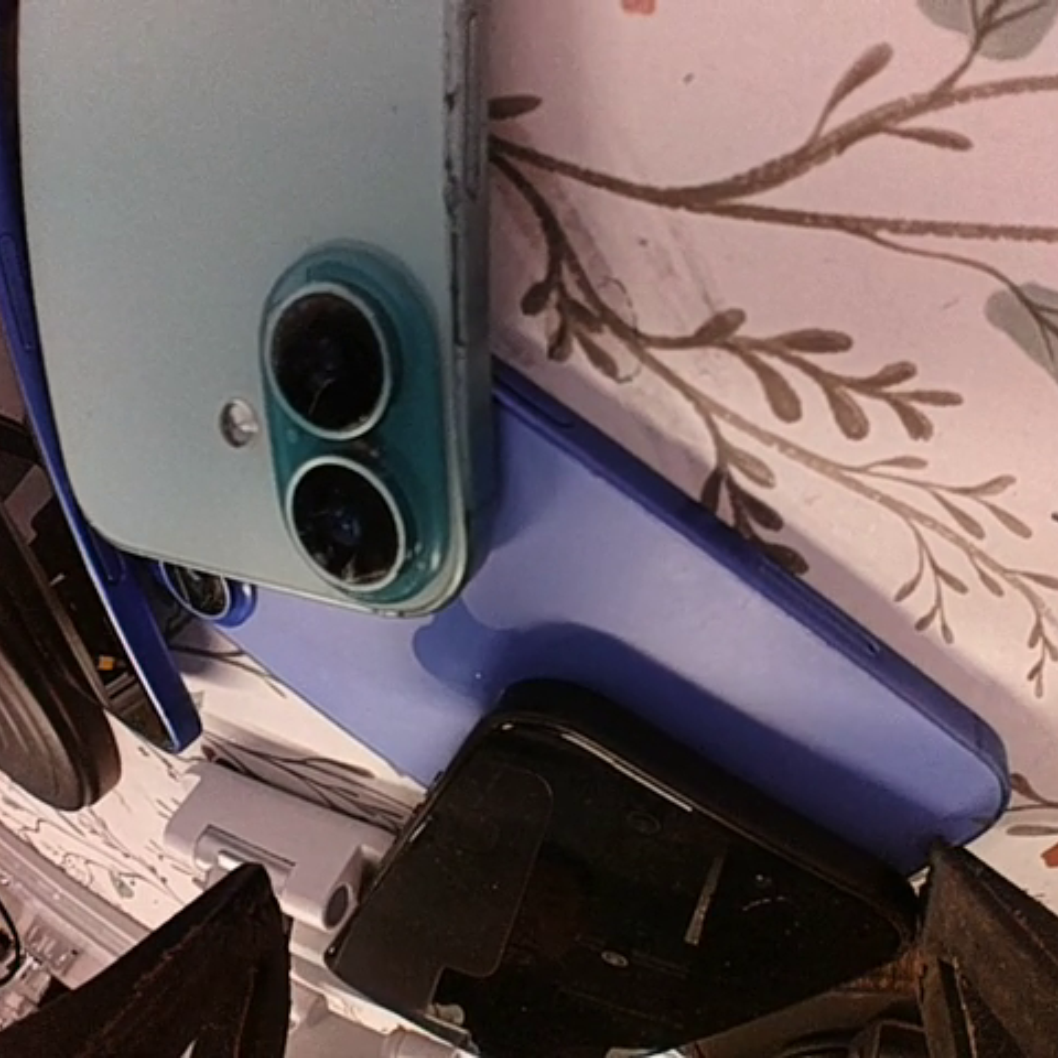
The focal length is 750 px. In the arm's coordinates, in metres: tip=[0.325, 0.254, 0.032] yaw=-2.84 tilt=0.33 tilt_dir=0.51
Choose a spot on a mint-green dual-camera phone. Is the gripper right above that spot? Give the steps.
Mint-green dual-camera phone: pixel (252, 177)
Spot straight below the gripper: (618, 866)
Gap right in the image: about -0.038 m
Gap up in the image: about 0.091 m
Image right, in the arm's axes = (cos(yaw), sin(yaw)) = (cos(-2.84), sin(-2.84)) = (-0.955, -0.297)
Image up, in the arm's axes = (-sin(yaw), cos(yaw)) = (0.297, -0.955)
Move = gap right * image right + gap up * image up = -0.038 * (-0.955, -0.297) + 0.091 * (0.297, -0.955) = (0.063, -0.076) m
Target = tip + move = (0.325, 0.254) + (0.063, -0.076) = (0.388, 0.178) m
Length of the move = sqrt(0.063^2 + (-0.076)^2) = 0.099 m
Lined up (within 0.02 m)? 0.099 >= 0.02, so no
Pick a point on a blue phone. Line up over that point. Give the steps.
Blue phone: pixel (616, 589)
Spot straight below the gripper: (618, 866)
Gap right in the image: about -0.003 m
Gap up in the image: about 0.042 m
Image right, in the arm's axes = (cos(yaw), sin(yaw)) = (cos(-2.84), sin(-2.84)) = (-0.955, -0.297)
Image up, in the arm's axes = (-sin(yaw), cos(yaw)) = (0.297, -0.955)
Move = gap right * image right + gap up * image up = -0.003 * (-0.955, -0.297) + 0.042 * (0.297, -0.955) = (0.015, -0.039) m
Target = tip + move = (0.325, 0.254) + (0.015, -0.039) = (0.340, 0.215) m
Length of the move = sqrt(0.015^2 + (-0.039)^2) = 0.042 m
Already lined up (within 0.02 m)? 0.042 >= 0.02, so no
